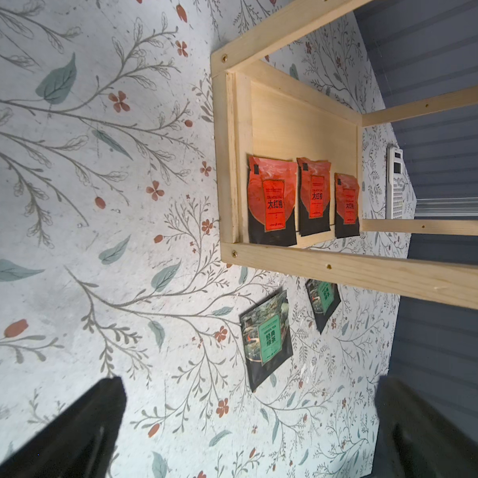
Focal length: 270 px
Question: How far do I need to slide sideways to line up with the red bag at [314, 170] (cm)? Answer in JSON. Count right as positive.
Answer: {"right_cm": 9}

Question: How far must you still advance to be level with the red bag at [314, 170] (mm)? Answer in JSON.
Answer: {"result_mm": 271}

